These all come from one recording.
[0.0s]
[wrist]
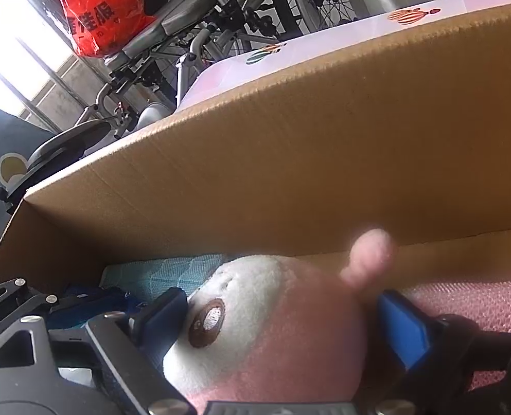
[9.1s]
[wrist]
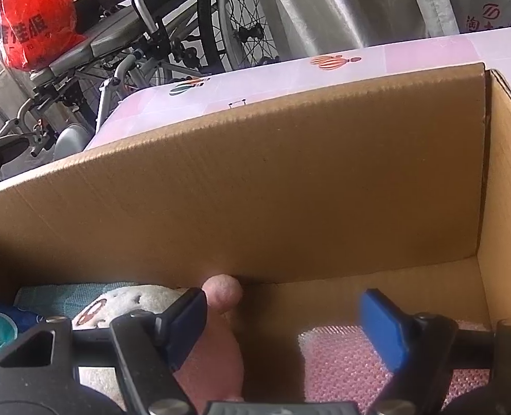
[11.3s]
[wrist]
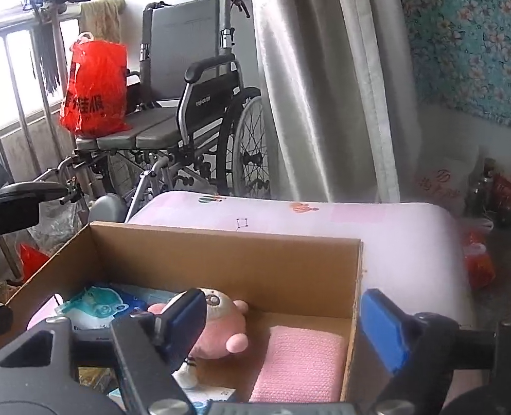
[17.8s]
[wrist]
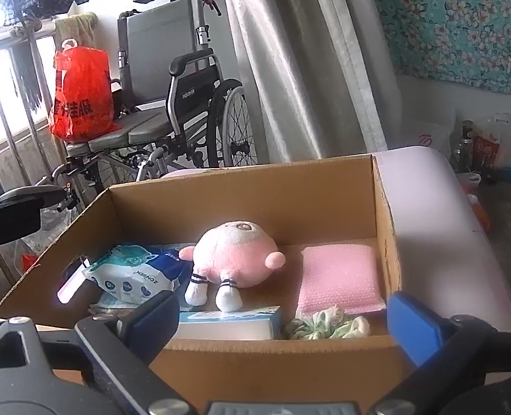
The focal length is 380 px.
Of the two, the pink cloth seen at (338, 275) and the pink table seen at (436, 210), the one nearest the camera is the pink cloth.
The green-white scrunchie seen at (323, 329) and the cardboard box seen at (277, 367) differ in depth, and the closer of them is the cardboard box.
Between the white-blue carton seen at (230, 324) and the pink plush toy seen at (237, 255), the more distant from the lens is the pink plush toy.
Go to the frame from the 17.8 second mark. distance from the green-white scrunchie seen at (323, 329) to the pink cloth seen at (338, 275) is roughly 8.6 centimeters
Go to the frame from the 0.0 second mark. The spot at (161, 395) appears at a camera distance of 6.2 centimeters.
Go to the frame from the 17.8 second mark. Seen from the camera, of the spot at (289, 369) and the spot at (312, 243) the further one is the spot at (312, 243).
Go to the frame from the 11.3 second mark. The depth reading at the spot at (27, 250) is 114.2 centimeters.
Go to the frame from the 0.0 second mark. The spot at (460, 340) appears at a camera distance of 7.5 centimeters.
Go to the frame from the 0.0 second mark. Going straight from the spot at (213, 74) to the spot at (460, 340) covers 51.3 centimeters.
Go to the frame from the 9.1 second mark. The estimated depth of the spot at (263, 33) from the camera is 105.4 centimeters.
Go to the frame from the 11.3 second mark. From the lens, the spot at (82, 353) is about 8.0 centimeters away.
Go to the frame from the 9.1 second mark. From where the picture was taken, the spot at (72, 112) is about 117.8 centimeters away.
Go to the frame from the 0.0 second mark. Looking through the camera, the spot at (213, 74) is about 52.5 centimeters away.
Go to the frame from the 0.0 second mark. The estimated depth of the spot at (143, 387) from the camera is 6.5 centimeters.
